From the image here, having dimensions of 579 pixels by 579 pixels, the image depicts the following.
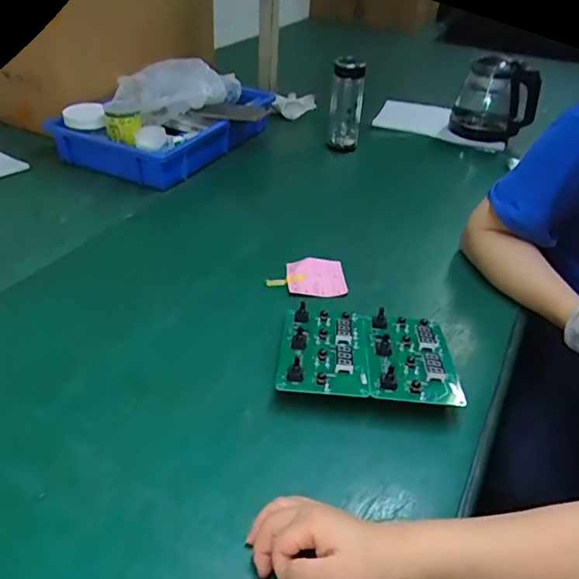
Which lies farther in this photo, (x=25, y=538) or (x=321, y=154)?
(x=321, y=154)

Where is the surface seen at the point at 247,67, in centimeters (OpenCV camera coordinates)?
(-12.1, -63.3, 147.7)

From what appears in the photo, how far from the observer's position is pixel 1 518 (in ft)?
1.502

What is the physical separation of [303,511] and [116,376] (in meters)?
0.285

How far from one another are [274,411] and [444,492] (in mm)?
191

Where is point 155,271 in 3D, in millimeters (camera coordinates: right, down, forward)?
(-197, -27, 761)

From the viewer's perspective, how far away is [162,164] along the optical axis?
948 millimetres

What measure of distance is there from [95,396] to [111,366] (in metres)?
0.047

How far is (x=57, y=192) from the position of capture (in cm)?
96.3

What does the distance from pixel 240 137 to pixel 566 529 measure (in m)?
1.074

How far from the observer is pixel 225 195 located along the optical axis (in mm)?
1030

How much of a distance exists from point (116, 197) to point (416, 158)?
0.602 m

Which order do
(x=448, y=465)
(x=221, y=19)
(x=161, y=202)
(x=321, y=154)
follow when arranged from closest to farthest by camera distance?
(x=448, y=465) < (x=161, y=202) < (x=321, y=154) < (x=221, y=19)

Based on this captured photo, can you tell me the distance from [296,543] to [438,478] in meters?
0.192

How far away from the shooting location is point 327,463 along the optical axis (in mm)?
522

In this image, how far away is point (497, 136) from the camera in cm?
129.5

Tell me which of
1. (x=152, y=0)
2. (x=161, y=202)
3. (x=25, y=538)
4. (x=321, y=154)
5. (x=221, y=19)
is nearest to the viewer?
(x=25, y=538)

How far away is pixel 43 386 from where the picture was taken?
578mm

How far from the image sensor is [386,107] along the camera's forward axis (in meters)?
1.372

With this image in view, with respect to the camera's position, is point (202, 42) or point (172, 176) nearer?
point (172, 176)

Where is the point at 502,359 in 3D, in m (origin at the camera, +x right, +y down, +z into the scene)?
(0.272, 0.090, 0.661)

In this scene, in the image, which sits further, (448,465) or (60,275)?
(60,275)

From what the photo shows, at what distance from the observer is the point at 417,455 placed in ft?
1.757
